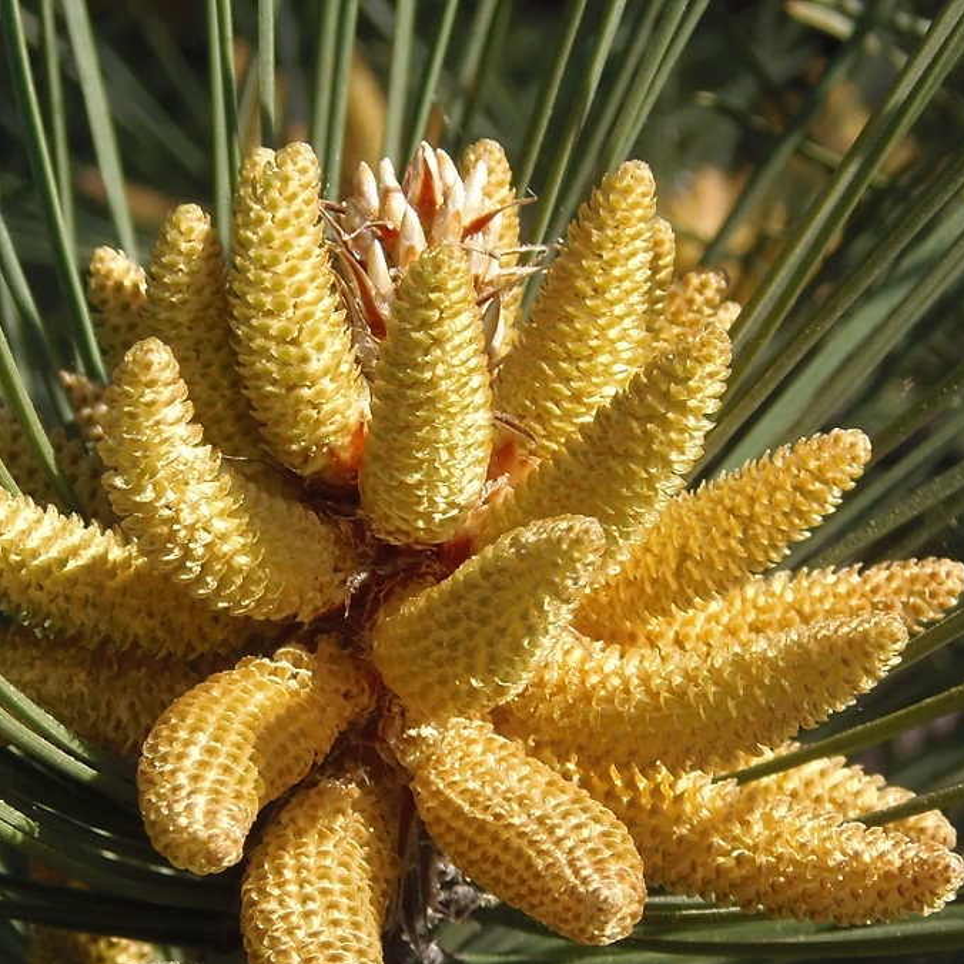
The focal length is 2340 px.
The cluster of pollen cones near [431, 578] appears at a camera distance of 16.1 centimeters.
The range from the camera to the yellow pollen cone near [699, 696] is 14.6 centimeters.
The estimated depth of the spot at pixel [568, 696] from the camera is 15.1 centimeters.
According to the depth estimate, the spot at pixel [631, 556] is 15.5 centimeters from the camera.
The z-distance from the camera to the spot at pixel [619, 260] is 15.2 centimeters.
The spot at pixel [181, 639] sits 15.7 centimeters from the camera.
